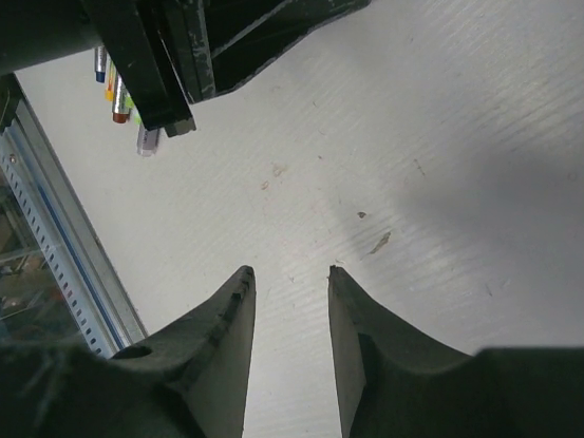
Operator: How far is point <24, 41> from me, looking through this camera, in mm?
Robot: 100
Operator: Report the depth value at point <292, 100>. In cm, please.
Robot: 20.7
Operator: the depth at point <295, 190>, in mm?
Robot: 218
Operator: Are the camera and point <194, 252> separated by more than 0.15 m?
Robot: Yes.
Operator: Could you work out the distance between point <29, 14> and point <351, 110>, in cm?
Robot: 12.9
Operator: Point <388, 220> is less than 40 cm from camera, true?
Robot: Yes.
